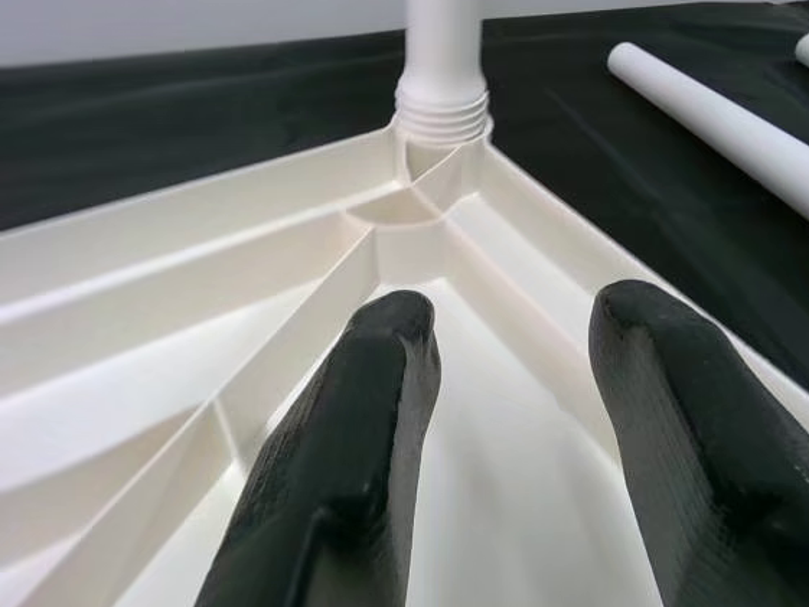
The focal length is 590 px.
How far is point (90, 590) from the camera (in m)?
0.158
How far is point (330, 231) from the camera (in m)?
0.261
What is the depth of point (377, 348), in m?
0.073
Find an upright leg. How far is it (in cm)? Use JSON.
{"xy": [440, 13], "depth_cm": 25.0}
